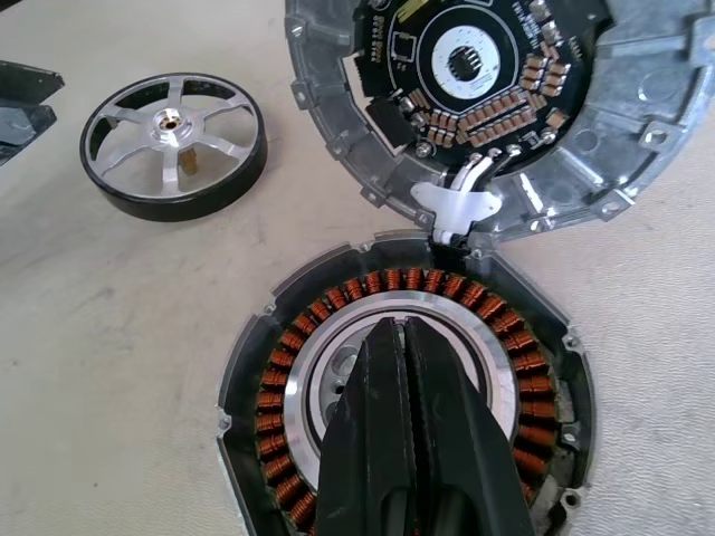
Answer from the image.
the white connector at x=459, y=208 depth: 11 cm
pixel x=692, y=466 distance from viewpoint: 11 cm
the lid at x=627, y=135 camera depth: 8 cm
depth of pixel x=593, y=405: 11 cm
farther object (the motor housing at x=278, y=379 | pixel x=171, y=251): pixel x=171, y=251
